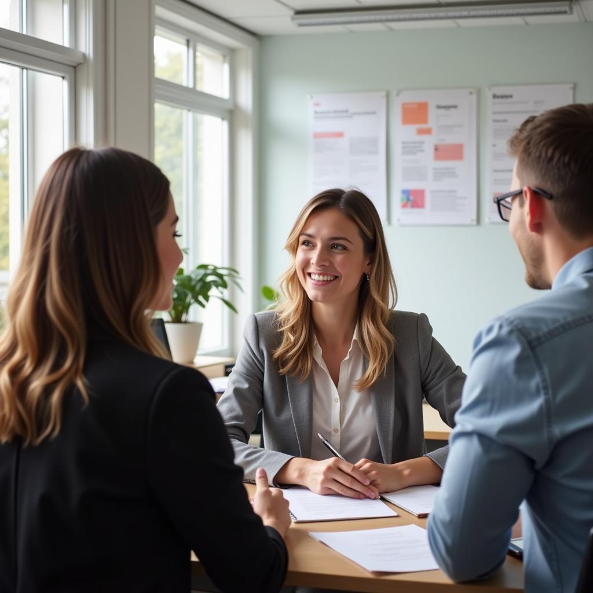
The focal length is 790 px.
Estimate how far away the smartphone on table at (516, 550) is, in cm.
144.9
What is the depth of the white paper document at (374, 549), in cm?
146.8
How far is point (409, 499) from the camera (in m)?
1.78
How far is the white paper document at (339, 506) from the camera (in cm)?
170.8
